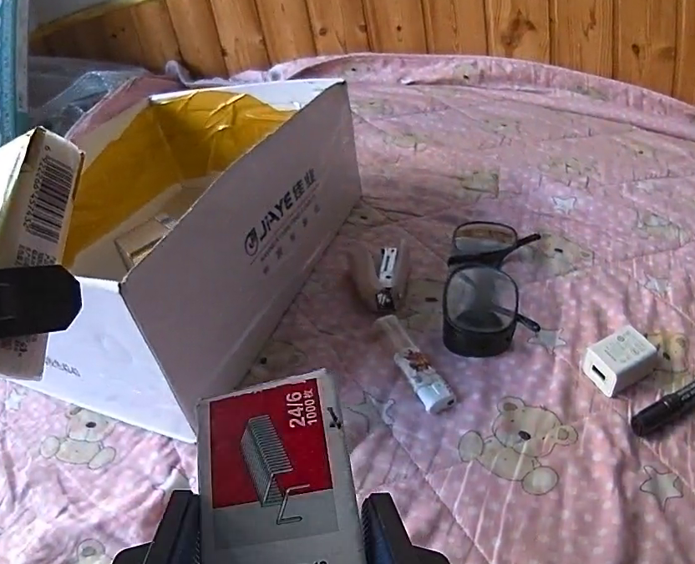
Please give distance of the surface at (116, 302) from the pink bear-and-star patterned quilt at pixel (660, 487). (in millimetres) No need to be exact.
302mm.

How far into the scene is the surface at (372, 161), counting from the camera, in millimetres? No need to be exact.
567mm.

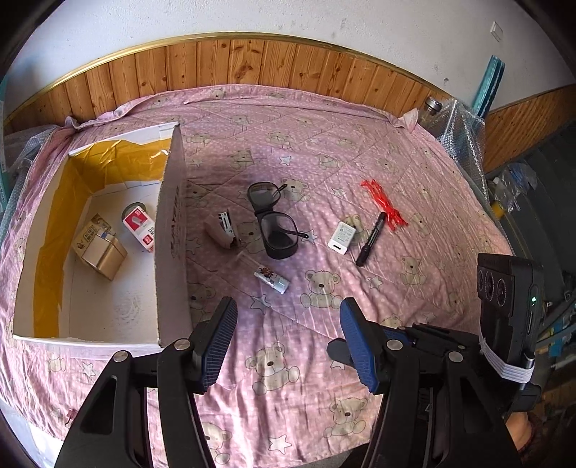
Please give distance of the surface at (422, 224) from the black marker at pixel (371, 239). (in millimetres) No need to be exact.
168mm.

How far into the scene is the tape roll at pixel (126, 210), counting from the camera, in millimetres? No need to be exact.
300mm.

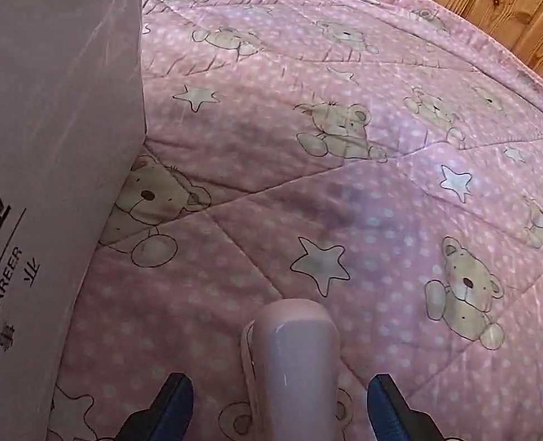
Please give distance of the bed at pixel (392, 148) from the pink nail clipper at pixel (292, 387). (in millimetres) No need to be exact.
175mm.

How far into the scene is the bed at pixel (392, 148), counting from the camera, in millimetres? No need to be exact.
215mm.

